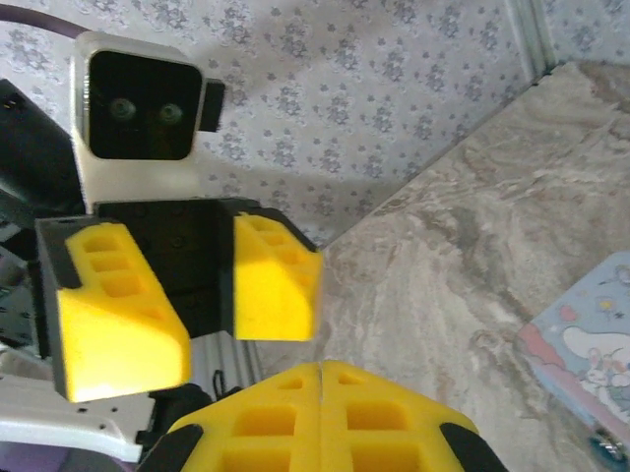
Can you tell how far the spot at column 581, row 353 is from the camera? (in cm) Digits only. 29.5
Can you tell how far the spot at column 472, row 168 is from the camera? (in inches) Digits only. 24.0
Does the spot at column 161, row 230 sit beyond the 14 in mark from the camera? Nope.
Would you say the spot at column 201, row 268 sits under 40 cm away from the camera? Yep.
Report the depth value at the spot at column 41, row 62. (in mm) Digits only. 495
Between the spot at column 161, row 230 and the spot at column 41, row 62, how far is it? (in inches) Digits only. 19.3
